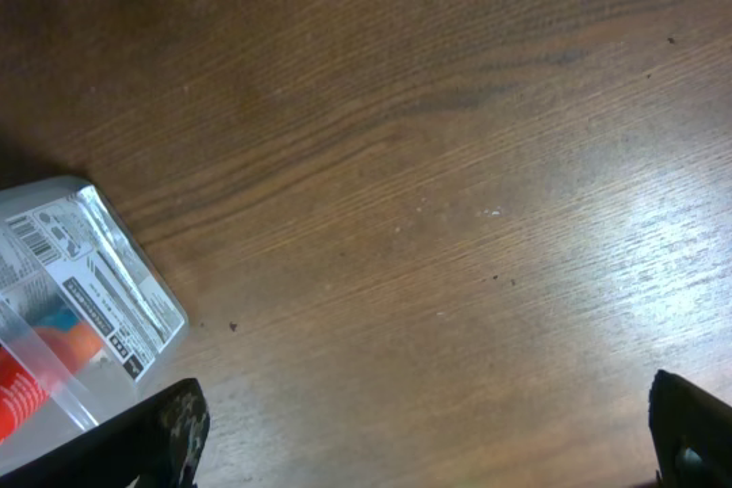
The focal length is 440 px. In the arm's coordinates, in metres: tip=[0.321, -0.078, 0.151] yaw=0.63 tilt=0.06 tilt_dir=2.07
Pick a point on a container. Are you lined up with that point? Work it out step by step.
Container: at (98, 277)
Where the gripper would land: (410, 199)
Offset right in the image: about -0.150 m
Offset up in the image: about -0.024 m
Image right, in the arm's axes = (cos(yaw), sin(yaw)) = (cos(0.63), sin(0.63)) = (0.808, 0.589)
Image up, in the arm's axes = (-sin(yaw), cos(yaw)) = (-0.589, 0.808)
Move = offset right * image right + offset up * image up = -0.150 * (0.808, 0.589) + (-0.024) * (-0.589, 0.808) = (-0.107, -0.108) m
Goal = tip + move = (0.321, -0.078) + (-0.107, -0.108) = (0.214, -0.186) m
Distance to move = sqrt((-0.107)^2 + (-0.108)^2) = 0.152 m
Lined up (within 0.02 m)? 0.152 >= 0.02, so no
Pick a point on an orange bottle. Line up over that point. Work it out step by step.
Orange bottle: at (8, 393)
Where the gripper would land: (410, 199)
Offset right in the image: about -0.152 m
Offset up in the image: about -0.047 m
Image right, in the arm's axes = (cos(yaw), sin(yaw)) = (cos(0.63), sin(0.63)) = (0.808, 0.589)
Image up, in the arm's axes = (-sin(yaw), cos(yaw)) = (-0.589, 0.808)
Move = offset right * image right + offset up * image up = -0.152 * (0.808, 0.589) + (-0.047) * (-0.589, 0.808) = (-0.095, -0.128) m
Goal = tip + move = (0.321, -0.078) + (-0.095, -0.128) = (0.226, -0.206) m
Distance to move = sqrt((-0.095)^2 + (-0.128)^2) = 0.159 m
Lined up before moving (within 0.02 m)? 0.159 >= 0.02, so no
